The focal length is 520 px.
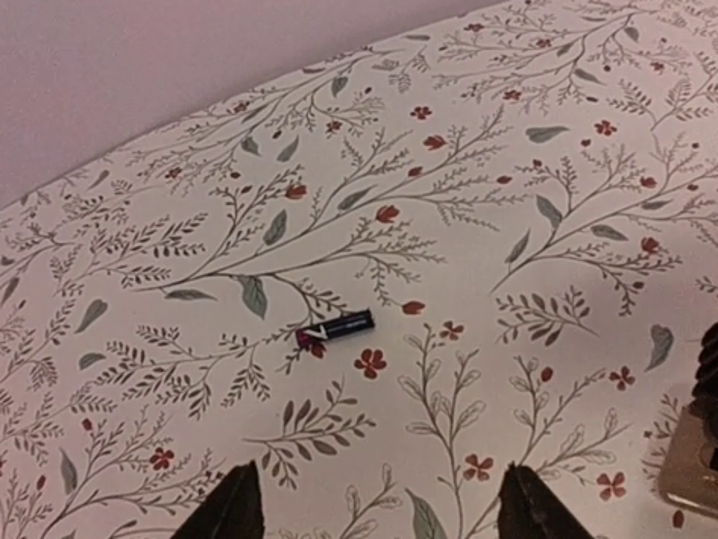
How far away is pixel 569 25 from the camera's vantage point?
16.92 inches

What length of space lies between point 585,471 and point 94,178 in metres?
0.46

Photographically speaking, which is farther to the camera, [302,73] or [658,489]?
[302,73]

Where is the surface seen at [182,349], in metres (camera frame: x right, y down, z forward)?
(-0.108, 0.050, 0.303)

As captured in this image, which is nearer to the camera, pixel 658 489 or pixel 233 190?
pixel 658 489

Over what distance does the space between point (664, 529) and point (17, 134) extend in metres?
0.58

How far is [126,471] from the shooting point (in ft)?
0.85

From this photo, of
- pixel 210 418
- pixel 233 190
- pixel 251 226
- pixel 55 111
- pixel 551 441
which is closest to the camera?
pixel 551 441

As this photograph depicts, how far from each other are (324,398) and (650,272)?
192mm

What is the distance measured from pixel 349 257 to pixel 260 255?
0.06 metres

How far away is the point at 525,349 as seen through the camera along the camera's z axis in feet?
0.83

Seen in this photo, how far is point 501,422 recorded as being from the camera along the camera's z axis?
23.3cm

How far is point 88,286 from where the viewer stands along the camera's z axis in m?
0.36

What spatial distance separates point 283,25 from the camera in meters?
0.45

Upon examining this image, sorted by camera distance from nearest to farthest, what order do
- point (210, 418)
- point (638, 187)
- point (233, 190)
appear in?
1. point (210, 418)
2. point (638, 187)
3. point (233, 190)

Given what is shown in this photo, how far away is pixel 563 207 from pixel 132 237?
0.31 meters

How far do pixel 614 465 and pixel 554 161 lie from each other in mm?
202

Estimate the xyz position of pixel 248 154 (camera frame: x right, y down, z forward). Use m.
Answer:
(-0.091, -0.093, 0.407)

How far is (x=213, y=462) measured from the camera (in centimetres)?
25.4

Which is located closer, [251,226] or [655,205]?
[655,205]

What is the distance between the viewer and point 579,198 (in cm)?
30.2

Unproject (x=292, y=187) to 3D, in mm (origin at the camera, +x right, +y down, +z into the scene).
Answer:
(-48, -59, 368)

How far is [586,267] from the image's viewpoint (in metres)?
0.27
